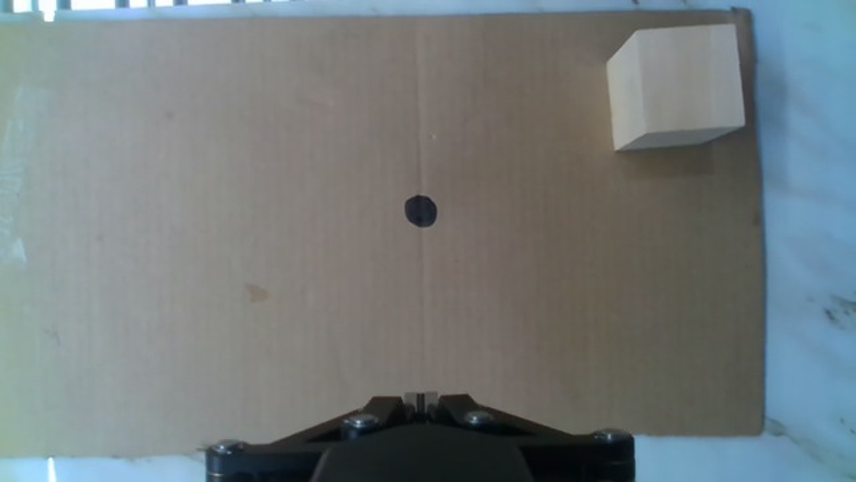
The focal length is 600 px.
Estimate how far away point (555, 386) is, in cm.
40.3
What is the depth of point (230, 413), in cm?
40.0
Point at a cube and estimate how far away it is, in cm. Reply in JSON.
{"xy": [673, 68], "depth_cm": 34.8}
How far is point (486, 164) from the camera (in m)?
0.41
